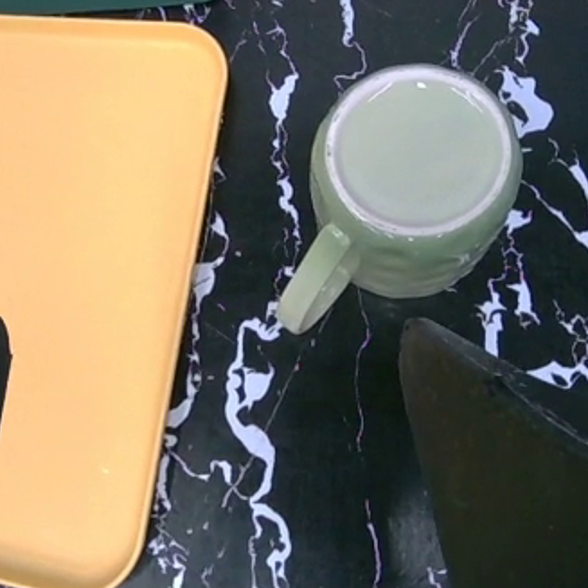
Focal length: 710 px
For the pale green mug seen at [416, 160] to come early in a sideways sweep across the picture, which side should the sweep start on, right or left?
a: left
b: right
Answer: b: right
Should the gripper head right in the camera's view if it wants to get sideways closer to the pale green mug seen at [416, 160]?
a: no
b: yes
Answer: b: yes
